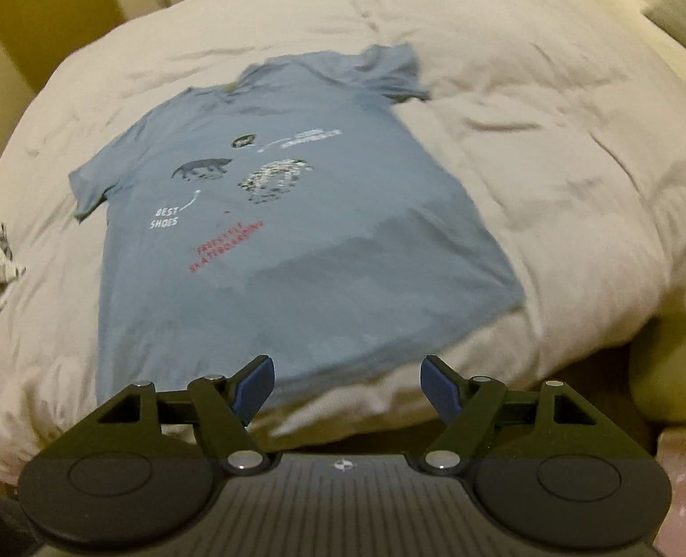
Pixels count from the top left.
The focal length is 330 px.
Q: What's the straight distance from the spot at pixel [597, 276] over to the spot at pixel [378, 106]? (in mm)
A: 374 millimetres
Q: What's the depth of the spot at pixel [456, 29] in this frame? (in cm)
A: 47.3 centimetres
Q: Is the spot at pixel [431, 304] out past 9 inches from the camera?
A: yes
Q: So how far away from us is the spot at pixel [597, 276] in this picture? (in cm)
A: 30.6 centimetres
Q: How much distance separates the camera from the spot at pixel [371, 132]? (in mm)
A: 409 millimetres
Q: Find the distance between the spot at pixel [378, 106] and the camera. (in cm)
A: 43.8 centimetres
